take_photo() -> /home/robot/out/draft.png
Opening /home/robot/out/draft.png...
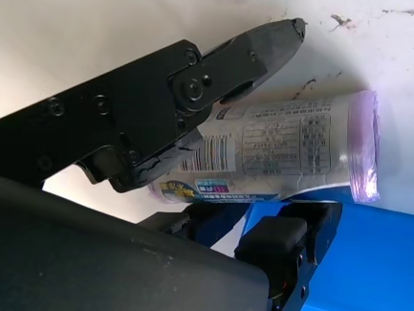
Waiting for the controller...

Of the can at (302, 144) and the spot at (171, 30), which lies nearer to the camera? The can at (302, 144)
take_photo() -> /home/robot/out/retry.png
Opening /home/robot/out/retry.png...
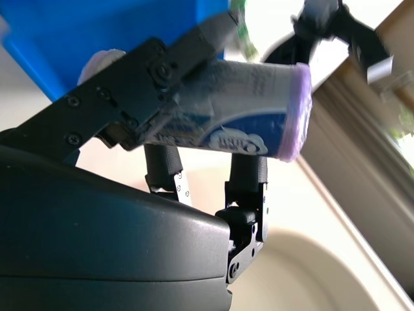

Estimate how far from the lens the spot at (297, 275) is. Approximately 83.2 cm
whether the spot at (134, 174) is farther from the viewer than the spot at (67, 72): Yes
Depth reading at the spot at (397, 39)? Approximately 177.0 cm
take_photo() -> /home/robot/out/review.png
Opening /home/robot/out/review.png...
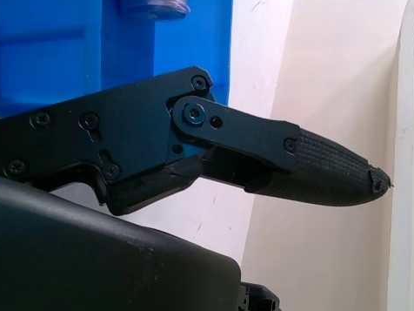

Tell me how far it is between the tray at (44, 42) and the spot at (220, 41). Approximately 14.4 cm
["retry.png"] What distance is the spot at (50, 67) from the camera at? Approximately 31.5 cm
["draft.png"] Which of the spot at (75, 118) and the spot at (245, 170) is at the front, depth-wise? The spot at (75, 118)
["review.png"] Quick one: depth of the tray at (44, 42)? Approximately 16.4 cm
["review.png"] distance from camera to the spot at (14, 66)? Approximately 17.3 cm
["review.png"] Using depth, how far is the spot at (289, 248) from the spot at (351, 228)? Approximately 12.1 cm
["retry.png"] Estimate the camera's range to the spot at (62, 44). Approximately 30.8 cm
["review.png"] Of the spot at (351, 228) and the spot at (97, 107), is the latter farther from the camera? No
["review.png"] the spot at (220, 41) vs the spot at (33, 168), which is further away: The spot at (220, 41)
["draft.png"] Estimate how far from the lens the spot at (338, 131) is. Approximately 14.4 cm
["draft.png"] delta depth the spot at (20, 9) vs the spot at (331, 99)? Approximately 5.7 cm
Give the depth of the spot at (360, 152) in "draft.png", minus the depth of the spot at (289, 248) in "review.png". -50.2 cm
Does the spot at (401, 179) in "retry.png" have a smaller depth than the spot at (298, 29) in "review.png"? No
